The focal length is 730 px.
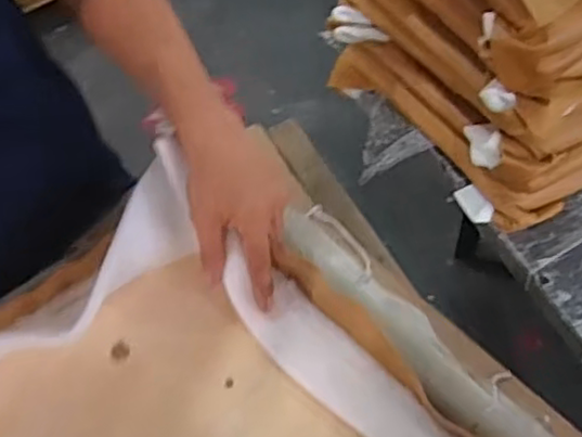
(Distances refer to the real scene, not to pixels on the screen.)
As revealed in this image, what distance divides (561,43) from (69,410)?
61.8 cm

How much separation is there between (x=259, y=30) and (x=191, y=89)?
151.2 cm

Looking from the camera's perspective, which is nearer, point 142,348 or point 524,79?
point 142,348

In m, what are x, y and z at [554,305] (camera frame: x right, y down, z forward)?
(0.367, 0.120, 1.008)

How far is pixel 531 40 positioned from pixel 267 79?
1.43 meters

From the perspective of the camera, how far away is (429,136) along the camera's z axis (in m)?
1.13

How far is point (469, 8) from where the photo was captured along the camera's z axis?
90.3 centimetres

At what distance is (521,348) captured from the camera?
1788 millimetres

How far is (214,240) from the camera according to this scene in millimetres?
646

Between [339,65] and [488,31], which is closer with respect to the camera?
[488,31]

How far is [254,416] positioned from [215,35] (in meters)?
1.69

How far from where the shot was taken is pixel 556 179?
102.4 centimetres

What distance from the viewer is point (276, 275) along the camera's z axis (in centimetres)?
66.5

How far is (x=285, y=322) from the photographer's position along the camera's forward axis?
25.72 inches

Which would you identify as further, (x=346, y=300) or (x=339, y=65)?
(x=339, y=65)

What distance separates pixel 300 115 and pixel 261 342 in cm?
154.2

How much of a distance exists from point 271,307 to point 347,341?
0.07 meters

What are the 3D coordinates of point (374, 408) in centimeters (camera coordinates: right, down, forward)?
(7.1, 15.6, 62.9)

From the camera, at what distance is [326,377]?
0.64 metres

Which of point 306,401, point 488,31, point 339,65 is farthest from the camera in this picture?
point 339,65

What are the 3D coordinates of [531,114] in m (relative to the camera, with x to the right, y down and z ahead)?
(0.298, -0.128, 0.871)

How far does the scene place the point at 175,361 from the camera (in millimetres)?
653

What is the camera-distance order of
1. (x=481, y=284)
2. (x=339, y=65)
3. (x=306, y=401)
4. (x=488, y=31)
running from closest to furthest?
(x=306, y=401), (x=488, y=31), (x=339, y=65), (x=481, y=284)
